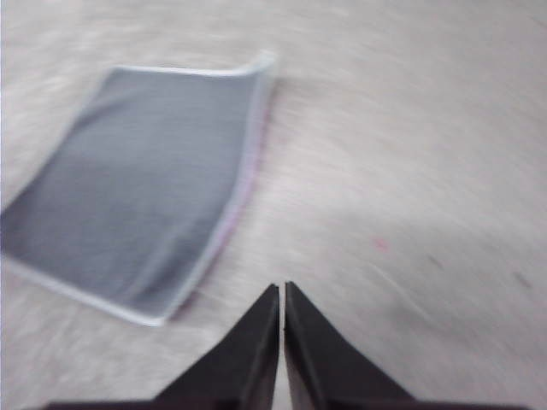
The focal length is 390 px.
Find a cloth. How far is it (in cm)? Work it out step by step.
Position in the image: (138, 189)
Opposite edges: (68, 296), (216, 69)
Size in the image = sqrt((216 - 68)**2 + (296 - 69)**2) = 271 px
Real size ~ 25.8 cm
Depth = focal length * real size / size in the image = 390 * 25.8 / 271 = 37.1 cm
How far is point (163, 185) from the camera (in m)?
0.35
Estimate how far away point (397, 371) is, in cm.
23.9
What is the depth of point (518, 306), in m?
0.24
